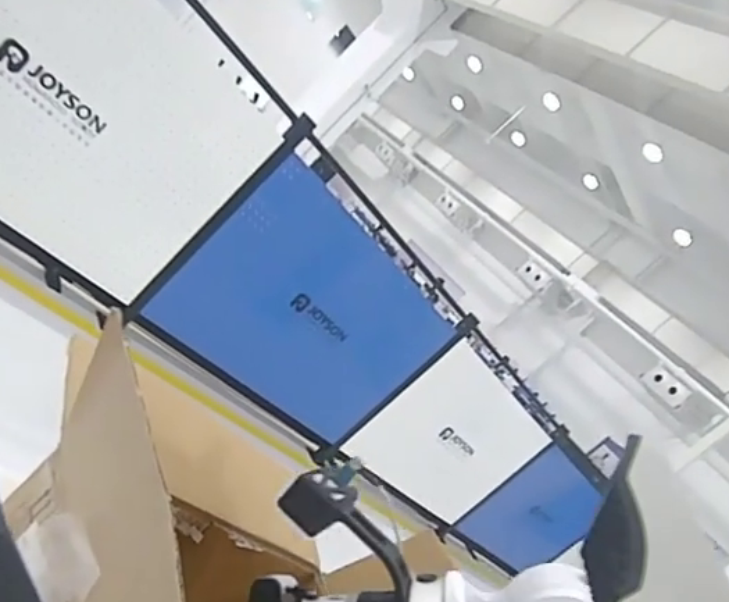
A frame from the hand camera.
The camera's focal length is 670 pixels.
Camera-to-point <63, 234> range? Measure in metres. 2.52m
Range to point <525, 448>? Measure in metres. 4.49m
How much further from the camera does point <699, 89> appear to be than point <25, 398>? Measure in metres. 4.66m
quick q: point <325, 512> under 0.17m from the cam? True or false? False
